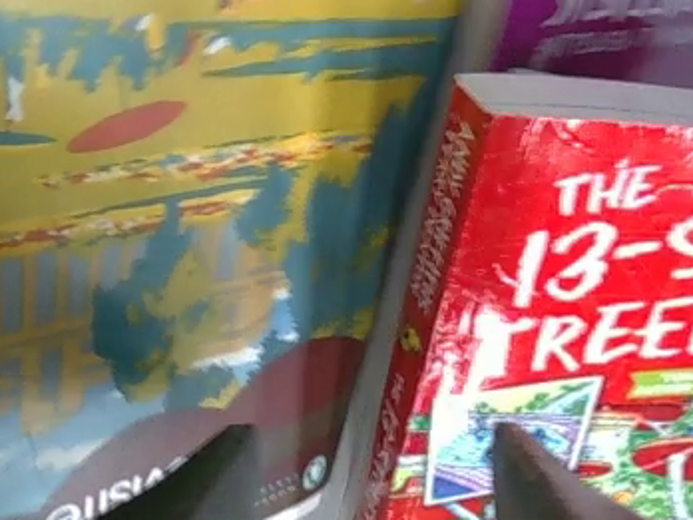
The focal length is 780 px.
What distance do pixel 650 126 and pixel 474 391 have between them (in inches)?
2.54

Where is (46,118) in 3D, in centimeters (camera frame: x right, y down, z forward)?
(-3.9, -1.8, 10.6)

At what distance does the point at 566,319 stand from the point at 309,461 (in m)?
0.08

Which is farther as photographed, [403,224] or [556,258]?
[403,224]

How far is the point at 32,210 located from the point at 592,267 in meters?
0.10

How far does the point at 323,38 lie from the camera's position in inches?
5.24

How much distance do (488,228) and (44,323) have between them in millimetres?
76

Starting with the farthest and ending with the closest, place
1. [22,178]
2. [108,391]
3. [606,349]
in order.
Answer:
[606,349] → [108,391] → [22,178]

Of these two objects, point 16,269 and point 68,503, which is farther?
point 68,503

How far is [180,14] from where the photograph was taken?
113 mm

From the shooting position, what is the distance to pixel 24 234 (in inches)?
4.36

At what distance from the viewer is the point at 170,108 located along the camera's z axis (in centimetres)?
11.9

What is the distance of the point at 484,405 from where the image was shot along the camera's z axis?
16.7cm

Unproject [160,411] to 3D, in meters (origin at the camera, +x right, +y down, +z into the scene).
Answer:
(-0.036, 0.029, 0.148)

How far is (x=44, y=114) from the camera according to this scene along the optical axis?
10.5 cm

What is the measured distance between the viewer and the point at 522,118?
0.13 meters

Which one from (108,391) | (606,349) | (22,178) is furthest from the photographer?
(606,349)

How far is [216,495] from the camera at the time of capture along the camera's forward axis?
0.365 feet

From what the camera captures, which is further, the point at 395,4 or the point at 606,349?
the point at 606,349

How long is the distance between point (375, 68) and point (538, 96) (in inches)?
1.17

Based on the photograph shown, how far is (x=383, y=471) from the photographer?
17.7 cm

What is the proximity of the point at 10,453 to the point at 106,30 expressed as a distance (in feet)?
0.23

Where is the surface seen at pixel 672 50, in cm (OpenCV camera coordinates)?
(7.8, -5.0, 18.9)
